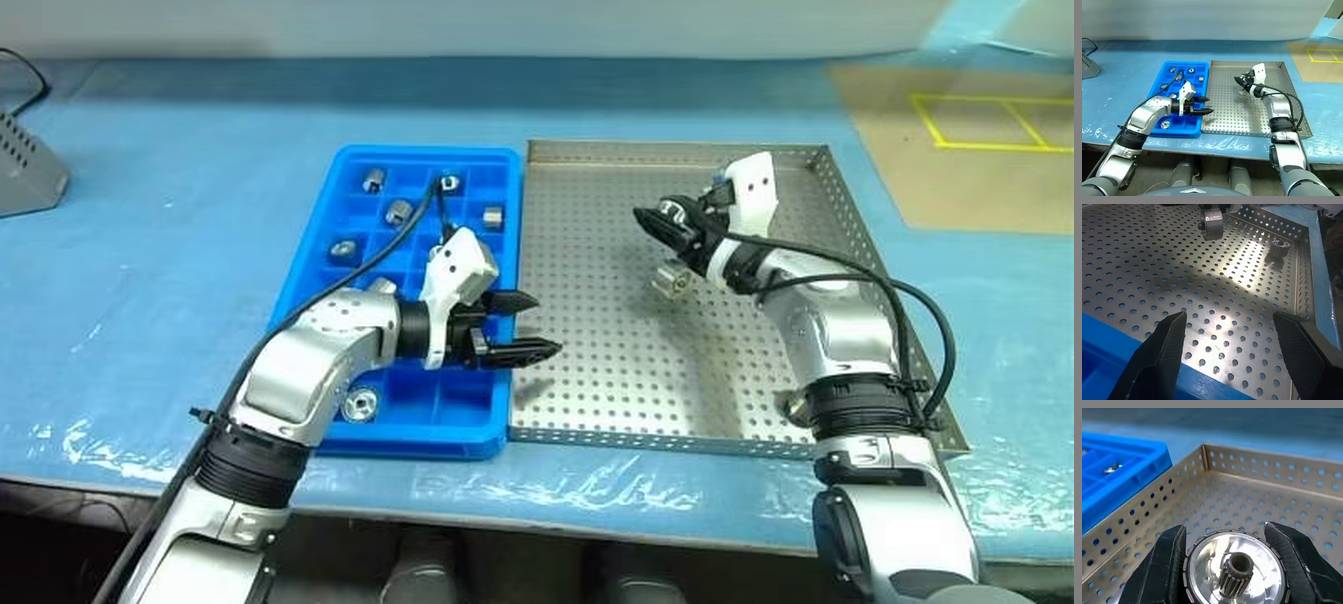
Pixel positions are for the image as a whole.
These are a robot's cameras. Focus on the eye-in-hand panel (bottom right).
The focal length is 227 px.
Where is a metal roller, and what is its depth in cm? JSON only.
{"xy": [1236, 576], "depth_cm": 6.8}
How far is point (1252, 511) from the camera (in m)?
0.23
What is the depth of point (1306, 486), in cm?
23.7
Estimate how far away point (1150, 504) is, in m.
0.25
